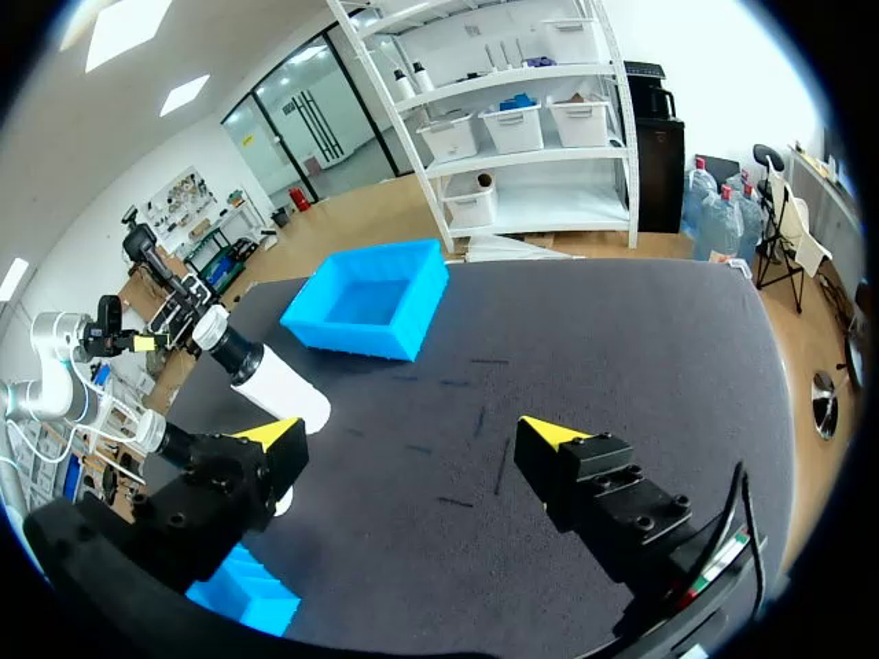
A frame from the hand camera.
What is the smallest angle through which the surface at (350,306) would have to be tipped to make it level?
4°
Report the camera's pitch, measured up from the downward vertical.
45°
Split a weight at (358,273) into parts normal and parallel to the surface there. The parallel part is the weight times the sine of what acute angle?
82°
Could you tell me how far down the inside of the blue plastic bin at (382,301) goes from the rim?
6.8 centimetres
